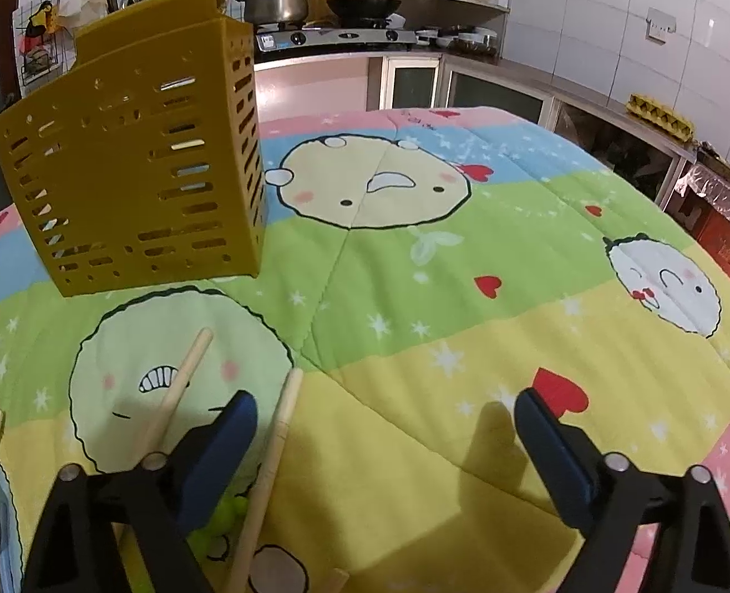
Q: For this image, determine the depth of point (549, 213).
A: 135 mm
B: 330 mm
C: 211 mm
A: C
Q: For this image, determine the depth of point (432, 2).
A: 3090 mm
B: 301 mm
C: 654 mm
D: 1422 mm
A: D
Q: For this image, determine the depth of point (305, 126).
A: 110 mm
B: 512 mm
C: 183 mm
D: 306 mm
A: D
Q: For this image, determine the depth of point (515, 557).
A: 169 mm
B: 82 mm
C: 720 mm
D: 349 mm
A: B
Q: For this image, determine the depth of point (546, 184).
A: 240 mm
B: 23 mm
C: 111 mm
D: 51 mm
A: A
Q: For this image, determine the depth of point (318, 469).
A: 24 mm
B: 50 mm
C: 108 mm
A: C
Q: Looking at this photo, what's the depth of point (340, 269)?
A: 339 mm
B: 652 mm
C: 176 mm
A: C
Q: Taking depth into account, what's the distance between point (549, 213) and point (515, 557)?
A: 212 mm
B: 419 mm
C: 108 mm
A: A
